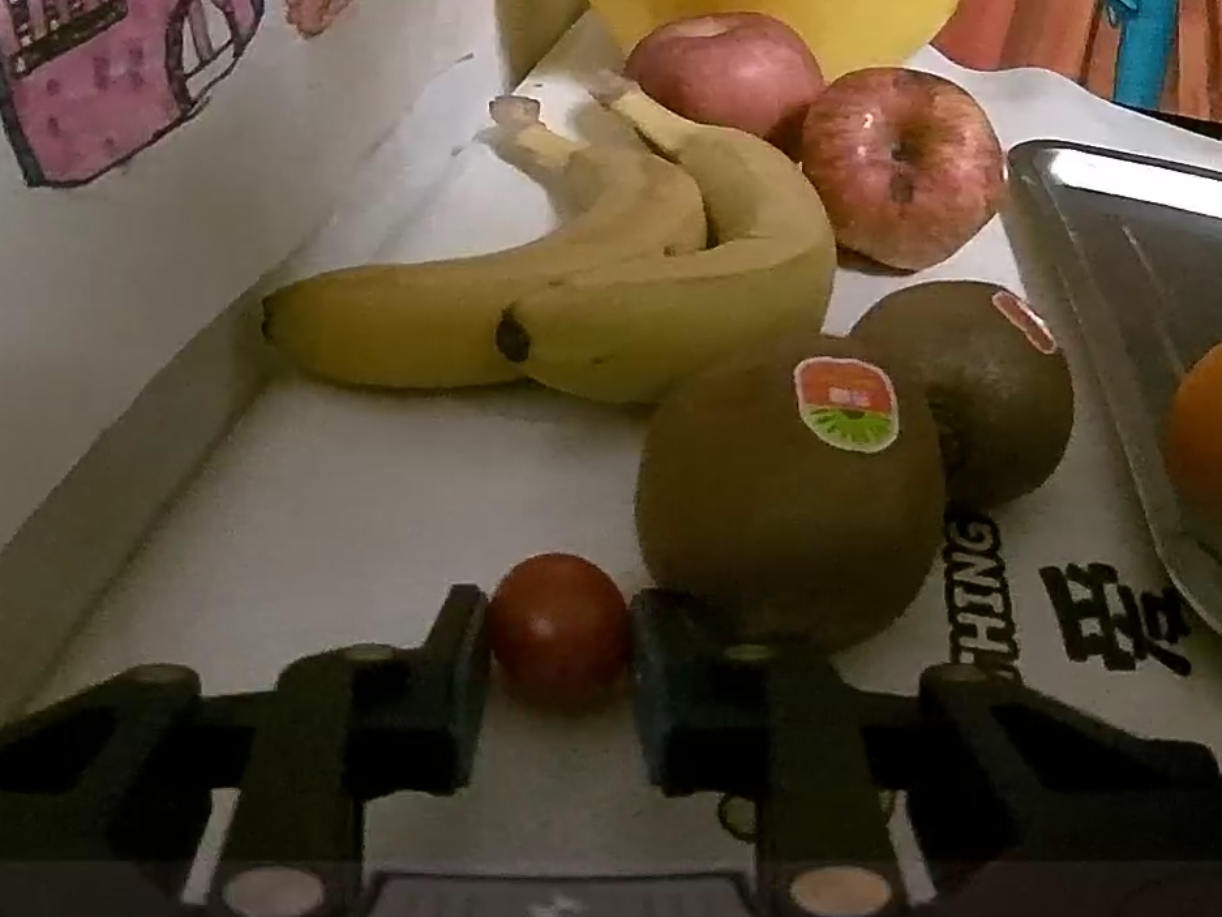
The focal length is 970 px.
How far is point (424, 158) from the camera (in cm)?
31.3
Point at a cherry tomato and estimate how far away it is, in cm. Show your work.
Pixel: (560, 629)
Endpoints: (553, 554), (565, 715)
Span in the image = sqrt((565 - 553)^2 + (715 - 554)^2) = 161 px
True span: about 2.6 cm
Depth = focal length * true span / span in the image = 970 * 2.6 / 161 = 15.7 cm
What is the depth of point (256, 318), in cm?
21.3
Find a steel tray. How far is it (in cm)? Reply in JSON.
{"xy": [1124, 257], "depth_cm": 31.8}
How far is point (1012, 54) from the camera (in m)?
0.771
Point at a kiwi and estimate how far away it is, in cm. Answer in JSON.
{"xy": [792, 505], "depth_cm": 14.6}
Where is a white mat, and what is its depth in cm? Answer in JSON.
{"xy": [342, 518], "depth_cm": 18.9}
